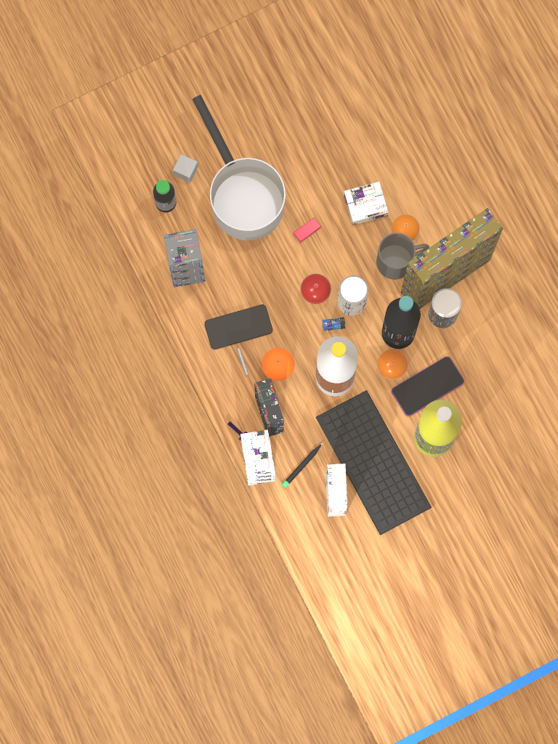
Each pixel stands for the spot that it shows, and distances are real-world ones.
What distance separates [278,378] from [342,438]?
0.640 feet

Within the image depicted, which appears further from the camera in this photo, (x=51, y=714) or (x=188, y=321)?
(x=51, y=714)

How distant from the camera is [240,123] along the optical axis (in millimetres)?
4854

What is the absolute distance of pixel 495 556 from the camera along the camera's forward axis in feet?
15.29

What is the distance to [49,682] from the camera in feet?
17.75

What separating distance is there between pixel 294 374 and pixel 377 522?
0.38 m

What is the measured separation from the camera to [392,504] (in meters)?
4.67

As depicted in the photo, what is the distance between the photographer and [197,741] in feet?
17.65

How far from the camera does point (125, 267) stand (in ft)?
18.44

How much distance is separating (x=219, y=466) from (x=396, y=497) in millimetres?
946

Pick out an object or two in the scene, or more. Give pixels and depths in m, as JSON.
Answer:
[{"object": "box", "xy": [269, 407], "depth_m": 4.549}]

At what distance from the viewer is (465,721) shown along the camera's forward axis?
5.39 m

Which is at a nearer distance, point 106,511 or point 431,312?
point 431,312

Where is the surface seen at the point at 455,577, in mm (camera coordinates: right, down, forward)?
(390, 456, 4651)

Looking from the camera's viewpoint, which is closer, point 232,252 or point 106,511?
point 232,252

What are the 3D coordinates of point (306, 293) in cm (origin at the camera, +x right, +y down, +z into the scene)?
(6.1, -17.5, 472.2)

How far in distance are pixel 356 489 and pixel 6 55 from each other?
1.80 m

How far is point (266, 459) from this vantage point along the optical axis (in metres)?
4.55
